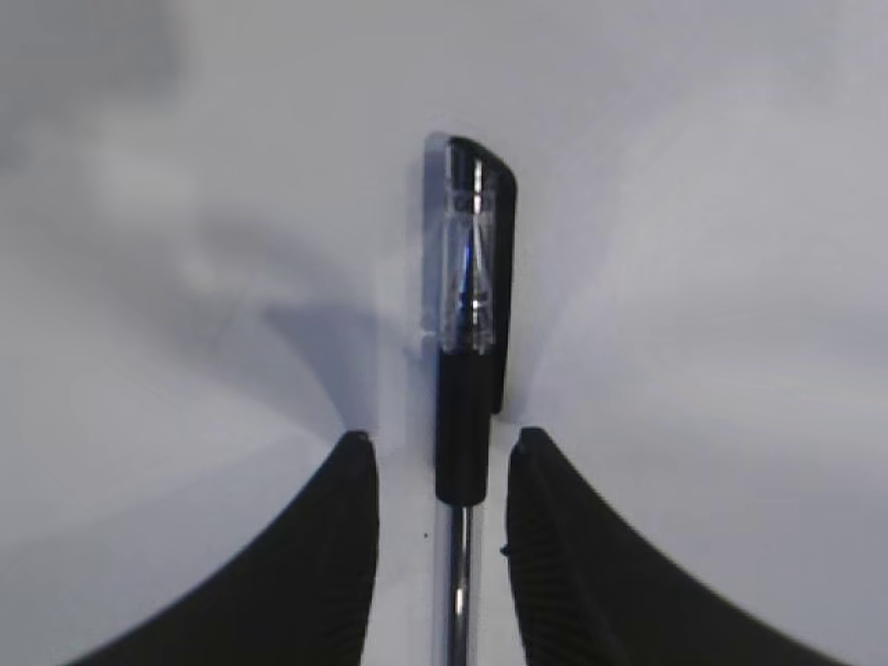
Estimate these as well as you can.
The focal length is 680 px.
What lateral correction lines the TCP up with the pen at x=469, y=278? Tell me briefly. About 6 mm right, I think.
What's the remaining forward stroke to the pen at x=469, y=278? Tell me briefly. Close to 12 mm.
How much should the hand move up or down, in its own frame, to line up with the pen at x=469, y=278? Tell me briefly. Move 28 mm up.
